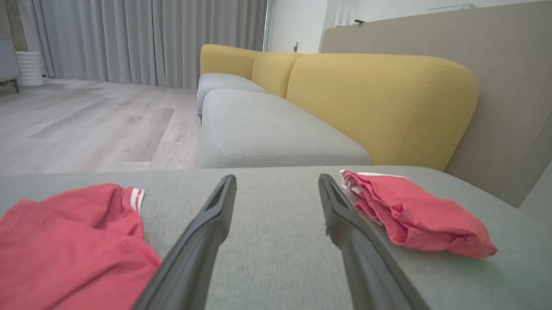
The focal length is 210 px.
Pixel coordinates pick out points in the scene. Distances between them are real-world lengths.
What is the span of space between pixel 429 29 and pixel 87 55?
369.7 cm

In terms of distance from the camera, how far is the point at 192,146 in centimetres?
134.0

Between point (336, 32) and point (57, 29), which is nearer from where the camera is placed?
point (336, 32)

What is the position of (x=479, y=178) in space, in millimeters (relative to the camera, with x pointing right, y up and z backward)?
(724, -47, -723)

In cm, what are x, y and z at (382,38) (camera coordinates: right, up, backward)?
(59.0, 70.0, -114.2)

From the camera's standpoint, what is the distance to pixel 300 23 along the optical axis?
2.04m

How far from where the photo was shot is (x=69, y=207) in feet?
0.67

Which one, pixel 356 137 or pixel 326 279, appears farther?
pixel 356 137

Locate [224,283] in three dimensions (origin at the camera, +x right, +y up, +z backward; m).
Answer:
(-0.047, -0.109, -0.191)

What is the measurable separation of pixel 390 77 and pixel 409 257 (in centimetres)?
68.3

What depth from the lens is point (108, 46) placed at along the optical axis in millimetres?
2673

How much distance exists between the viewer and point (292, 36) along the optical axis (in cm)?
221.3

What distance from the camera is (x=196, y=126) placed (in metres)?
1.69

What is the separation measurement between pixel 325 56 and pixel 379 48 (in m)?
0.30

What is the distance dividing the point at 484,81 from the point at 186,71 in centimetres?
335.6

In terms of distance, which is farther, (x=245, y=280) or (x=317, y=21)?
(x=317, y=21)

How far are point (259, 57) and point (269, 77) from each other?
1.789 feet

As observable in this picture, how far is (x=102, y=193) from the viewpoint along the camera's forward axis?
23.5 cm

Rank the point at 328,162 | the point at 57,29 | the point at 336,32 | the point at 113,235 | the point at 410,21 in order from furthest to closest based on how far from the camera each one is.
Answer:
the point at 57,29
the point at 336,32
the point at 410,21
the point at 328,162
the point at 113,235

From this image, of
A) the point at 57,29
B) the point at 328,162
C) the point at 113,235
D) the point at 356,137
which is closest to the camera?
the point at 113,235

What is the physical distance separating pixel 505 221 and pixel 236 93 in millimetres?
1245

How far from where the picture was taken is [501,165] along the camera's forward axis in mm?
666

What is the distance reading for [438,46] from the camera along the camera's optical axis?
0.86 meters
